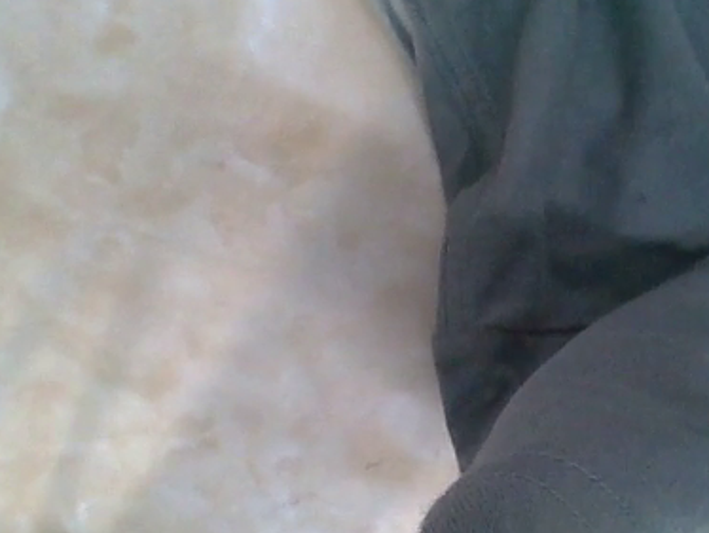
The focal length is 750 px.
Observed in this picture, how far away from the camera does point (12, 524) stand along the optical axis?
24.4cm

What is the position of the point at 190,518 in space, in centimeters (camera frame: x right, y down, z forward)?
(-5.3, 8.2, 24.2)

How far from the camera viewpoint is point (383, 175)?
25.4 centimetres

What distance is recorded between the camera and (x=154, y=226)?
254 millimetres

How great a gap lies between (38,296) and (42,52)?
8.0cm

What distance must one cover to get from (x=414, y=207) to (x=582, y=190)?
5.6 cm

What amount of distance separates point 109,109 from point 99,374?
87 millimetres

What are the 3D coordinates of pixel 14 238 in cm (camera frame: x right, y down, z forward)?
(-10.9, -0.9, 25.4)

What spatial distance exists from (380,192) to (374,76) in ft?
0.130

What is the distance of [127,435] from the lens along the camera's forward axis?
0.807 feet

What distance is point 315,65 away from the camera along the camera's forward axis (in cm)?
25.9

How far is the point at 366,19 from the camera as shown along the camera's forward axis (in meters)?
0.261

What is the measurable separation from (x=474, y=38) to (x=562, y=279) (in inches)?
3.34

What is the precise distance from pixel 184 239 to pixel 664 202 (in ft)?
0.514

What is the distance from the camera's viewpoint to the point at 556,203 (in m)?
0.239

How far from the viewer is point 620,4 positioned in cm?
24.8

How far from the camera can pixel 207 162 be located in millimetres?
256

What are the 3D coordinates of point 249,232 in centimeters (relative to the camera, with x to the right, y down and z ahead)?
(-3.4, -1.1, 25.3)
